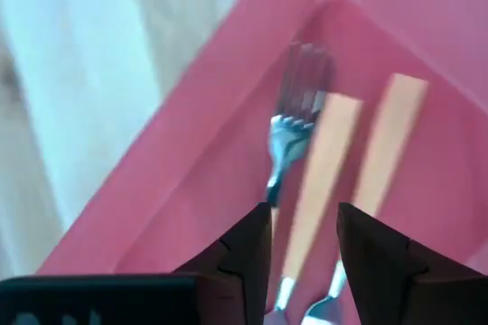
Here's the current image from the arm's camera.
* **Euclidean distance to the orange fork handle at pixel (315,181) from fingertips:** 6.0 centimetres
